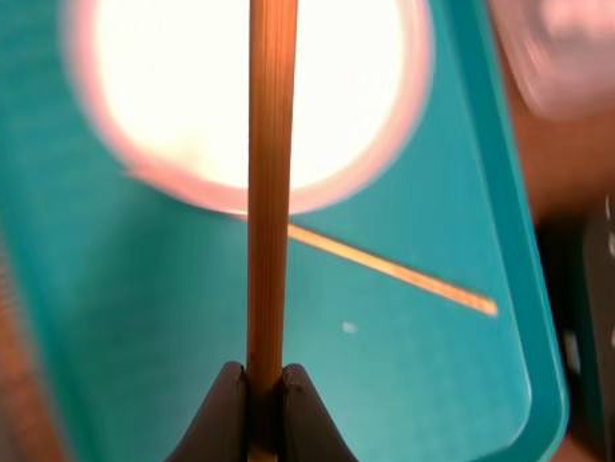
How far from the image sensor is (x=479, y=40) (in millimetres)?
271

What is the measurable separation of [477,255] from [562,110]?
109 millimetres

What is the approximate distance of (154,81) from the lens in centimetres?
24.0

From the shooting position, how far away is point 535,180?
30.3 centimetres

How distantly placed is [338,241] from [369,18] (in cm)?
13.4

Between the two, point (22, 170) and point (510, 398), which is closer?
point (22, 170)

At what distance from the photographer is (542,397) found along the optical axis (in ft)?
1.013

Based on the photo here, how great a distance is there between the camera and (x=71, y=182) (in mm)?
235

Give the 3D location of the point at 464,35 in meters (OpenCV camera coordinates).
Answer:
(0.096, -0.120, 0.276)

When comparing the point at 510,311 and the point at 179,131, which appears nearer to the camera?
the point at 179,131

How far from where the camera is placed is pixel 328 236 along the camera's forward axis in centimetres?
27.2

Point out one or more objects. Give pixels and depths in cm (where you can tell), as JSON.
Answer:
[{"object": "plate", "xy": [241, 82]}, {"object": "teal tray", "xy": [103, 323], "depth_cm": 24.6}, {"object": "held chopstick", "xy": [270, 190], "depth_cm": 7.5}]

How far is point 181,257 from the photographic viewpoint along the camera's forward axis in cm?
25.3

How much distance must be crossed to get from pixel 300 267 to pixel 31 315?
0.514ft

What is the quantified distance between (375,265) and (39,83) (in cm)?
22.4

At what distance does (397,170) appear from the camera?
278 millimetres

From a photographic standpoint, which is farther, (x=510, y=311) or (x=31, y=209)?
(x=510, y=311)

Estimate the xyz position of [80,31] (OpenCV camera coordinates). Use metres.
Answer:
(-0.126, -0.111, 0.229)
